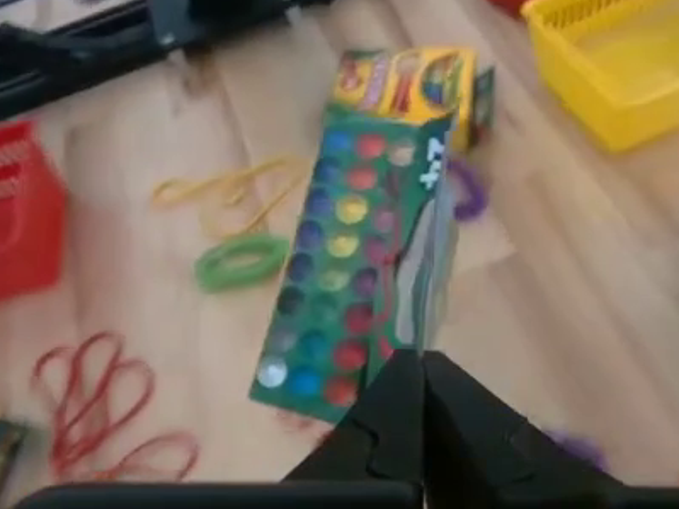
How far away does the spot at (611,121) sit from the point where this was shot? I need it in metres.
It's about 0.325 m away.
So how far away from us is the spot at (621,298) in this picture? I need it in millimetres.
About 297 mm from the camera.
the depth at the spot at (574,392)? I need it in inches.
10.8 in or so.
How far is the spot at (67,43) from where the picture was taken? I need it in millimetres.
Looks like 486 mm.
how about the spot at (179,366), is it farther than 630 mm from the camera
no
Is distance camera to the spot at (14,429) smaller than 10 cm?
no
